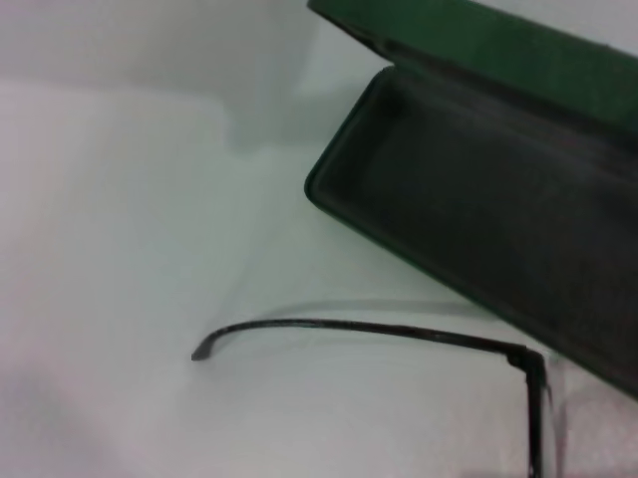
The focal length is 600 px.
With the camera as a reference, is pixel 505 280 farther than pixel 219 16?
No

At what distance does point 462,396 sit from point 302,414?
0.058 metres

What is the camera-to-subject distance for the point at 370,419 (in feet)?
0.696

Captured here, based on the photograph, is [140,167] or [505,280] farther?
[140,167]

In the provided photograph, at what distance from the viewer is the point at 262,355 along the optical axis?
0.232 metres

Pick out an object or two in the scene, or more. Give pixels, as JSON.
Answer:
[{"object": "glasses", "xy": [369, 330]}, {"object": "open case", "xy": [497, 189]}]

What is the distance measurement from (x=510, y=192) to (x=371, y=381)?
8.2cm

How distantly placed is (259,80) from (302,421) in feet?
0.477

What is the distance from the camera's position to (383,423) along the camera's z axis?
0.210m

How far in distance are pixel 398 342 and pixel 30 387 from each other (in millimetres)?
166

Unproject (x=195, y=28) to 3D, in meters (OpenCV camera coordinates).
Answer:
(-0.061, -0.100, 0.288)

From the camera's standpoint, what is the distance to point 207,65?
278 mm

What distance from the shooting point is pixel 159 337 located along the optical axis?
25.0cm

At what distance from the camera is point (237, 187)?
0.833 ft

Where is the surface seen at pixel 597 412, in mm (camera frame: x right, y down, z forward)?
(83, 53, 187)

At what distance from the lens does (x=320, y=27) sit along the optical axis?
260 mm

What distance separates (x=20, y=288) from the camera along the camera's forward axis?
282 mm
